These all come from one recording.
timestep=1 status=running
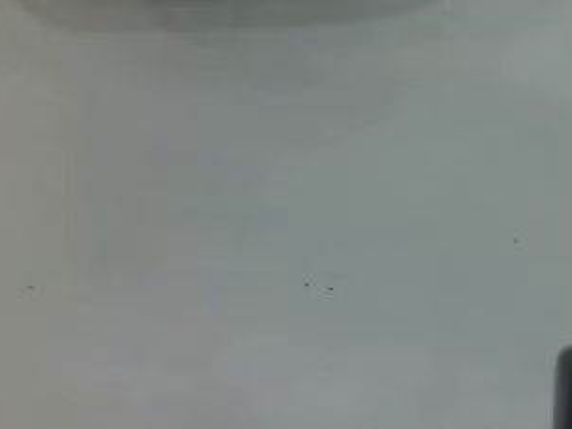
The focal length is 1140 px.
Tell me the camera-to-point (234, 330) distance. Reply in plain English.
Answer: Close to 17.8 inches.
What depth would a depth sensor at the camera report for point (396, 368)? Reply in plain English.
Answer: Roughly 17.4 inches from the viewpoint.
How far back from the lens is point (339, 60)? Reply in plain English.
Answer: About 20.0 inches.
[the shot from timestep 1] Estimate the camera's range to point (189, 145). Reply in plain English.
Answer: Estimated at 19.3 inches.
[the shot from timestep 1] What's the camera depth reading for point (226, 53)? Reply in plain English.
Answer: Around 20.2 inches.
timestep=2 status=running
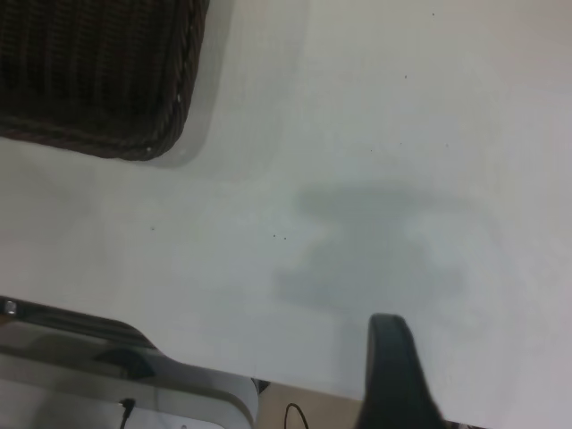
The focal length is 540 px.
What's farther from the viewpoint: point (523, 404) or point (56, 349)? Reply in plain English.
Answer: The more distant is point (56, 349).
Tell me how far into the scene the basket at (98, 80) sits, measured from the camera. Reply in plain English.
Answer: Its depth is about 18.5 inches.
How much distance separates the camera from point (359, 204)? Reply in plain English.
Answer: Approximately 18.9 inches.
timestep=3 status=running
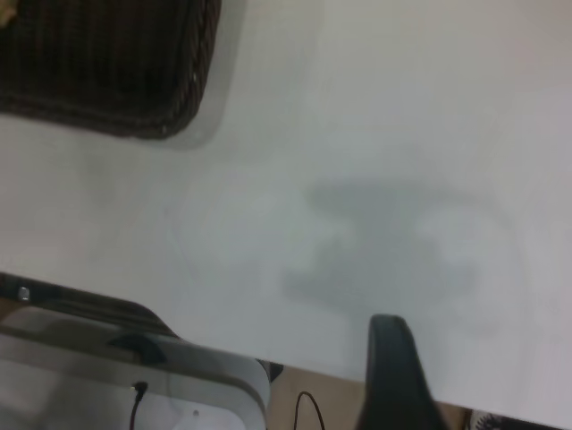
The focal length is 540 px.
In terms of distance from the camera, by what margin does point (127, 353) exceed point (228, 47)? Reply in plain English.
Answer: I'd say 15.3 inches.
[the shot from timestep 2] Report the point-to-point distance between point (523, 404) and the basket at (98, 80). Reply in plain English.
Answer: It's about 18.4 inches.
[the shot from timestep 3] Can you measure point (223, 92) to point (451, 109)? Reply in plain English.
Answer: ~7.7 inches
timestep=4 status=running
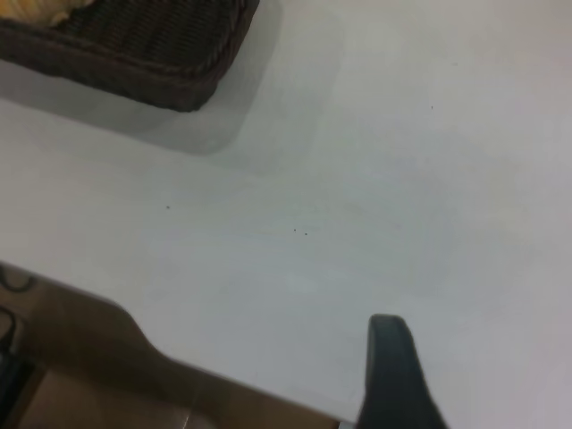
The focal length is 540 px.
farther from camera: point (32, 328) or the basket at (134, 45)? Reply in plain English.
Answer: That would be point (32, 328).
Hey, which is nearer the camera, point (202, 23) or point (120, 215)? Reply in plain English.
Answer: The closer one is point (120, 215).
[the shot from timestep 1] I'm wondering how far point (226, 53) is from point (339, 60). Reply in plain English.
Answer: 2.0 inches
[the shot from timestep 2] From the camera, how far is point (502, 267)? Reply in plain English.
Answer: Maybe 18.9 inches.
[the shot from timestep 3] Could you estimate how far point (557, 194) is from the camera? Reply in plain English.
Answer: 18.4 inches, roughly.
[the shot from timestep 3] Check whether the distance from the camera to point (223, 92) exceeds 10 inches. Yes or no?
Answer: yes
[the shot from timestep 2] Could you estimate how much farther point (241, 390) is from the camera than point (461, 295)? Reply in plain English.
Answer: Something like 17.0 inches.
